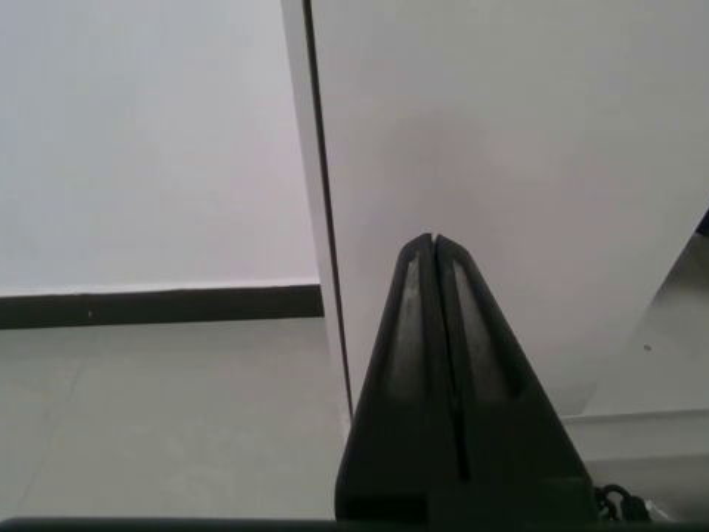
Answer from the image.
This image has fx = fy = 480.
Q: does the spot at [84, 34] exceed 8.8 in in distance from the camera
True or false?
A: True.
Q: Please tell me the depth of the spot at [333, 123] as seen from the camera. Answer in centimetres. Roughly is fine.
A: Roughly 25 cm.
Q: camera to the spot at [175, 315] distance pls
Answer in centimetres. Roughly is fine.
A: I'd estimate 82 cm.
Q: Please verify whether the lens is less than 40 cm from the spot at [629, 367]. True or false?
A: False.
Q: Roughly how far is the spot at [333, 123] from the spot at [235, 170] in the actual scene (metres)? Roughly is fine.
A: Roughly 0.42 m in a straight line.
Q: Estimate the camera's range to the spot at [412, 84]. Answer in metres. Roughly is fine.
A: Around 0.24 m.
